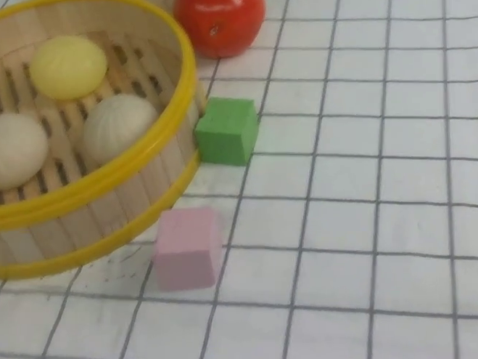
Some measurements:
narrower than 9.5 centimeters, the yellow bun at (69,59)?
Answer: yes
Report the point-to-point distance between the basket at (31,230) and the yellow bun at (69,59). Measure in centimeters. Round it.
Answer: around 15 centimeters
